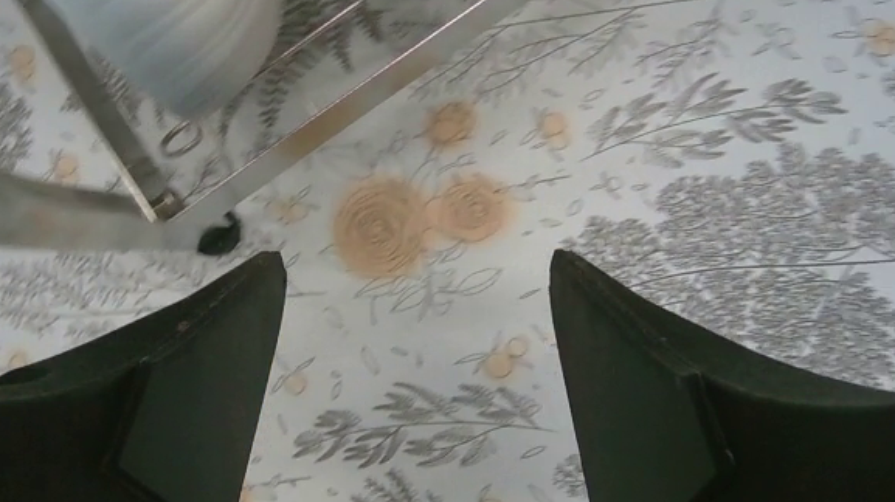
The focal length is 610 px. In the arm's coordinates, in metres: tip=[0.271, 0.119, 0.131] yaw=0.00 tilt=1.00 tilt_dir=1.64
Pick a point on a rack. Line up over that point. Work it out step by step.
Rack: pixel (349, 50)
Where the gripper would land: (446, 264)
Gap right in the image: about -0.043 m
Gap up in the image: about 0.097 m
Image right, in the arm's axes = (cos(yaw), sin(yaw)) = (cos(0.00), sin(0.00)) = (1.000, 0.000)
Image up, in the arm's axes = (-sin(yaw), cos(yaw)) = (0.000, 1.000)
Move = gap right * image right + gap up * image up = -0.043 * (1.000, 0.000) + 0.097 * (0.000, 1.000) = (-0.043, 0.097) m
New position = tip + move = (0.271, 0.119) + (-0.043, 0.097) = (0.228, 0.216) m
Length of the move = sqrt((-0.043)^2 + 0.097^2) = 0.106 m
Lined up before moving (within 0.02 m)? 0.106 >= 0.02, so no
